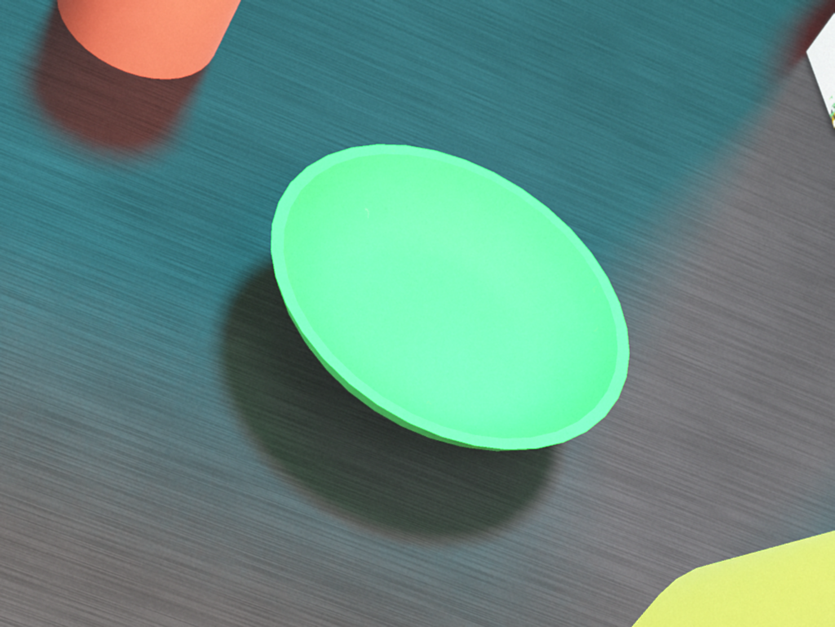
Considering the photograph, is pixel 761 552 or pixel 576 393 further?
pixel 576 393

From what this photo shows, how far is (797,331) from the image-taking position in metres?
0.633

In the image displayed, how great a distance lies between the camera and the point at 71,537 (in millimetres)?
491

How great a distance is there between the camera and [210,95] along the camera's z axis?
0.598 m

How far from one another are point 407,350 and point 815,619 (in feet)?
0.777

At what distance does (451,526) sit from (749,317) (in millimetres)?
132

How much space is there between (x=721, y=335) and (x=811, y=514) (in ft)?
0.188

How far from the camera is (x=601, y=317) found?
579mm

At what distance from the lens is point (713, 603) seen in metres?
0.352

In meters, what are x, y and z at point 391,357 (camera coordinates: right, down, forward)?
(-0.006, 0.010, 0.558)

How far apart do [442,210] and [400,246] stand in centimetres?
1.5

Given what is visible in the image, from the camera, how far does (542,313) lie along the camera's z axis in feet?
1.921

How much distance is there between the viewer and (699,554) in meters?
0.564

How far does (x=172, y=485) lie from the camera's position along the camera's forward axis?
0.511 m

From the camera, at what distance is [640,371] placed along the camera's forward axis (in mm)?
597

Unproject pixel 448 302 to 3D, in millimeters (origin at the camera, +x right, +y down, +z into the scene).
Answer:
(8, -3, 578)

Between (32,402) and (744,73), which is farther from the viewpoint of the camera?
(744,73)

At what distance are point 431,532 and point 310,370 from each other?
1.94 inches

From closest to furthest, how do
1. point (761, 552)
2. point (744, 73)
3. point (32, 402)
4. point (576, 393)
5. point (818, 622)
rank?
1. point (818, 622)
2. point (761, 552)
3. point (32, 402)
4. point (576, 393)
5. point (744, 73)

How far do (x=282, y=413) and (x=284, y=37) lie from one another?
0.424 ft

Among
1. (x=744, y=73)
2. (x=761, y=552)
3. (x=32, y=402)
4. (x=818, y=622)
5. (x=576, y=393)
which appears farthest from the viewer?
(x=744, y=73)

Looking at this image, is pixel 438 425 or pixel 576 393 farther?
pixel 576 393

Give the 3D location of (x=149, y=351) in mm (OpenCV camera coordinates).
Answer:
(-61, 9, 533)
